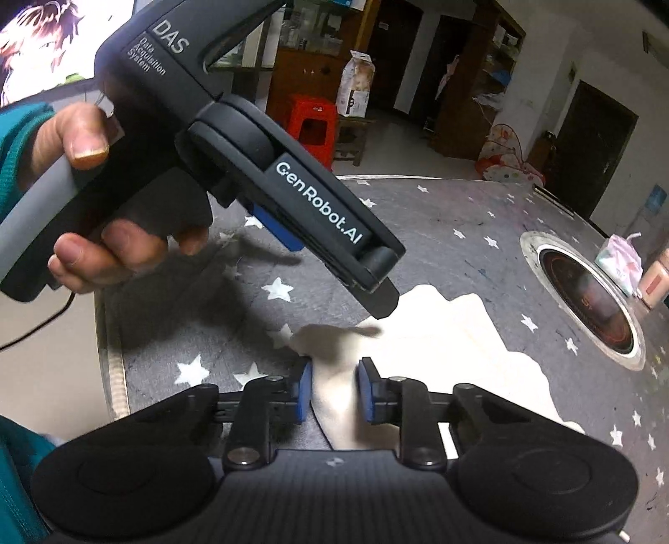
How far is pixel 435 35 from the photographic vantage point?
3296 millimetres

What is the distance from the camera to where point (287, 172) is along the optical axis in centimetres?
8.9

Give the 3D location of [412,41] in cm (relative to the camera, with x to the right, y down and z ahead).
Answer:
(117.6, -374.2, 345.2)

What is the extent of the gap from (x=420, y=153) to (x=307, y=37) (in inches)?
74.90

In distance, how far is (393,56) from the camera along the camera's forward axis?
3571 millimetres

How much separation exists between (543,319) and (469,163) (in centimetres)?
380.6

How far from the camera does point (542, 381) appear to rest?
7.58 inches

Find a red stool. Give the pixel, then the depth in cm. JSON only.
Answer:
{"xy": [312, 126], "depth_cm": 177.8}

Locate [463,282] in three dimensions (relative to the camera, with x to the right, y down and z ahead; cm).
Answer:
(13.0, -0.7, 29.6)

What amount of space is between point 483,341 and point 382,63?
15.724 ft

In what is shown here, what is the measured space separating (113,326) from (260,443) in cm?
17.2

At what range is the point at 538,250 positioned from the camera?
42.9cm

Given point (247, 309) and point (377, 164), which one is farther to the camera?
point (377, 164)

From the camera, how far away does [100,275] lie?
0.353 ft

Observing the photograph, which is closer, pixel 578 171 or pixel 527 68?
pixel 527 68

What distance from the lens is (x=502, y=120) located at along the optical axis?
3.232 m

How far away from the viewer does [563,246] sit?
1.620 feet

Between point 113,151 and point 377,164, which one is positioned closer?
point 113,151
